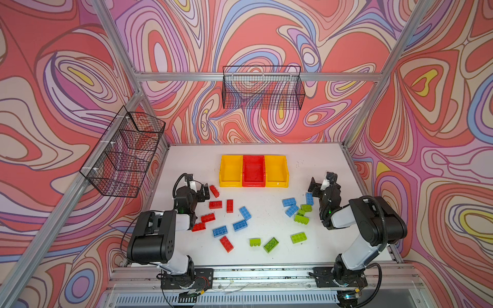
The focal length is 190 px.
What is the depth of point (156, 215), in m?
0.529
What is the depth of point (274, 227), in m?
0.889
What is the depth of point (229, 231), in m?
0.875
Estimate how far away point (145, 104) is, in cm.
102.6
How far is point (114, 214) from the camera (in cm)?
79.1
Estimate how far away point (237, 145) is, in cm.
129.0
